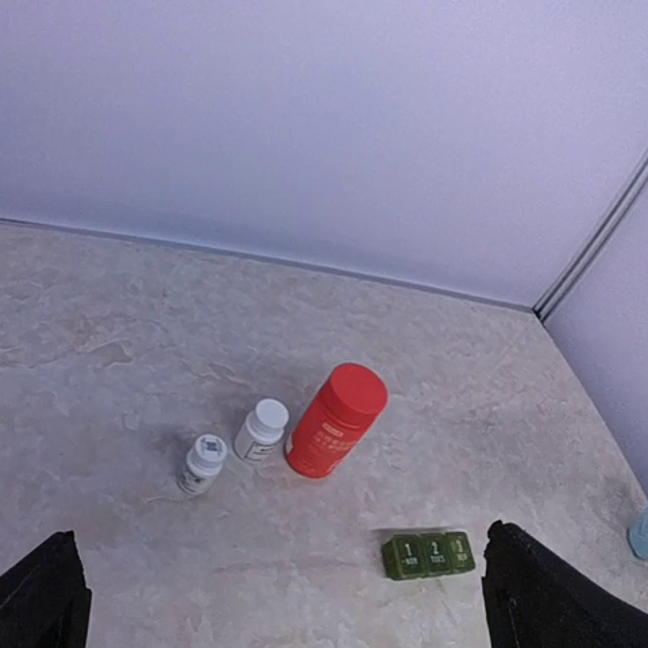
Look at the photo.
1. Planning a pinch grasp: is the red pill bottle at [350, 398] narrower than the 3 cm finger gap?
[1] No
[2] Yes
1
